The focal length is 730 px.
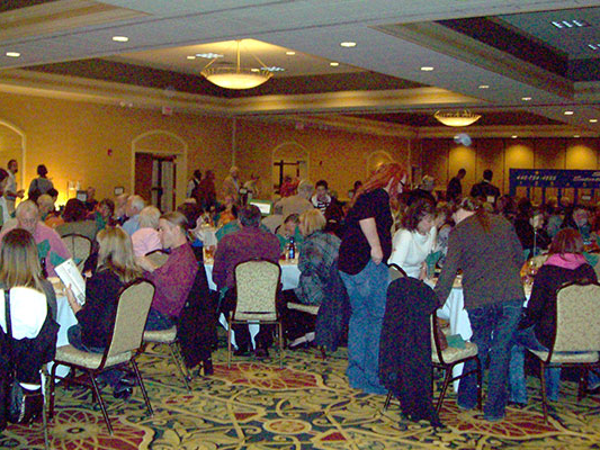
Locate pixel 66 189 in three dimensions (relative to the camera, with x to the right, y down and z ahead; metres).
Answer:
(-4.65, -0.71, 14.49)

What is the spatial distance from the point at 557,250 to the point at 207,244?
553cm

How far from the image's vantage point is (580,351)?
4.69 m

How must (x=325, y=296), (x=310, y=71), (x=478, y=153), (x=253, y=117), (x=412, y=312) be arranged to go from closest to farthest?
(x=412, y=312), (x=325, y=296), (x=310, y=71), (x=253, y=117), (x=478, y=153)

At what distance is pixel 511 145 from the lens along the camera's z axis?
23.9 metres

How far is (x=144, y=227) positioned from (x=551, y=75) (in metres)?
7.20

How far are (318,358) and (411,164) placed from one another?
19.2 metres

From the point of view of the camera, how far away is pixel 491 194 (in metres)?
13.4

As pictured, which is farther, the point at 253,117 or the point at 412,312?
the point at 253,117

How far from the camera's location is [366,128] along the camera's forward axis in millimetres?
21355

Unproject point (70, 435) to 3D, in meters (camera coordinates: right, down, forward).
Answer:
(-1.36, 1.25, 4.30)

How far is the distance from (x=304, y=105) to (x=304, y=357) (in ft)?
31.0

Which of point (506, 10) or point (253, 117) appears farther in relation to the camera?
point (253, 117)

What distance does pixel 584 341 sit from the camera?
466 centimetres

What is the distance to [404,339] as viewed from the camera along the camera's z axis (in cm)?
442

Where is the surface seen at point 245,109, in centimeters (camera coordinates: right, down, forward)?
(-119, -253, 1600)

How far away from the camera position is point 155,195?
55.4ft

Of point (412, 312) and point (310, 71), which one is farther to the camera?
point (310, 71)

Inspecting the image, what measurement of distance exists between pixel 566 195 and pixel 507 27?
10053mm

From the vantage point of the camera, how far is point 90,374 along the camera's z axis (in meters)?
4.32

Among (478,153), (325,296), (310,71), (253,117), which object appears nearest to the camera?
(325,296)

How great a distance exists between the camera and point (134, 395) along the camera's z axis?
5.11 meters

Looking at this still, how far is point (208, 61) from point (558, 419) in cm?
1008
